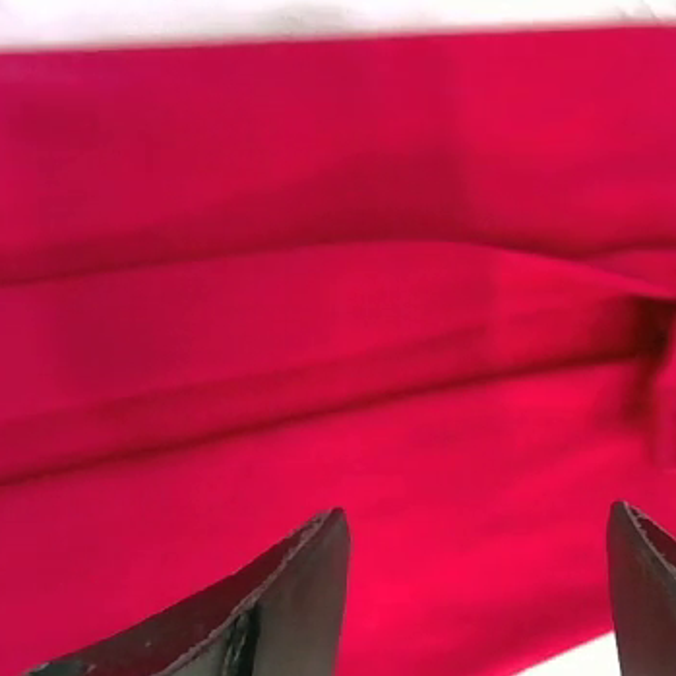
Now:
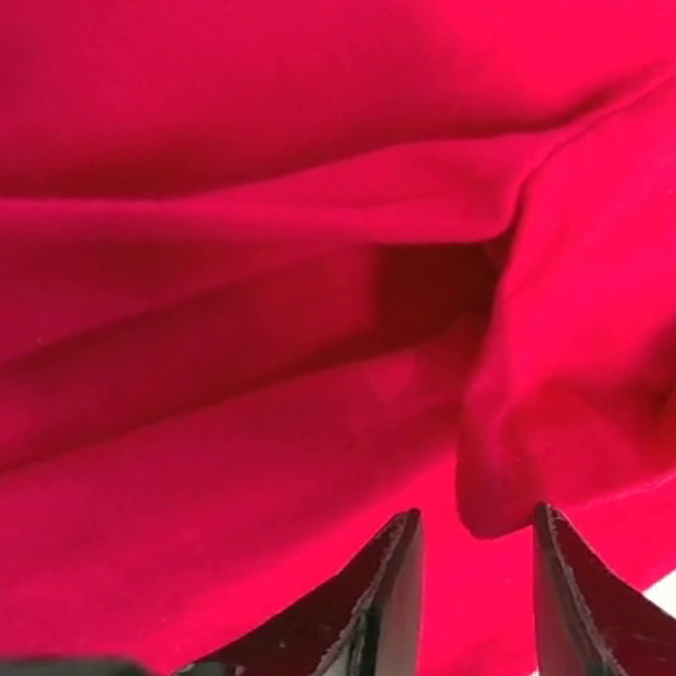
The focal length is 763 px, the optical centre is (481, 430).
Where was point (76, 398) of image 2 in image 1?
[453, 359]
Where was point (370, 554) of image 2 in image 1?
on the gripper
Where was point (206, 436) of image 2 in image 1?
[504, 393]
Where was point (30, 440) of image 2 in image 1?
[431, 376]
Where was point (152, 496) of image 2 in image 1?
[475, 420]
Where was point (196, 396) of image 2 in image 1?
[502, 370]
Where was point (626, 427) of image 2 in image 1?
out of view
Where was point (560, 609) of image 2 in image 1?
on the gripper
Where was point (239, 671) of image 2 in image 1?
on the gripper
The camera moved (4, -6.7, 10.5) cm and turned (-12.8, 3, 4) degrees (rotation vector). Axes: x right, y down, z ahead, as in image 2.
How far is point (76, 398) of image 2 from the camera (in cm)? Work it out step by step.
Same point in image 1: (453, 359)
Lens distortion: small
With the camera's turn undone = (453, 359) rotated by (12.8, -3, -4) degrees = (399, 184)
Disparity in x = 399 - 76 = 323 px
Pixels from centre = 399 - 481 = -82 px
Depth = (focal length * move right - pixels from centre * move ahead) / disparity = (763 * 4 - (-82) * 10.5) / 323 = (3052 - (-861)) / 323 = 3913 / 323 = 12.1 cm
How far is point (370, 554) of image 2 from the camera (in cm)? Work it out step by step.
Same point in image 1: it moves with the camera, so can't triangulate
Depth ~ 11.7 cm
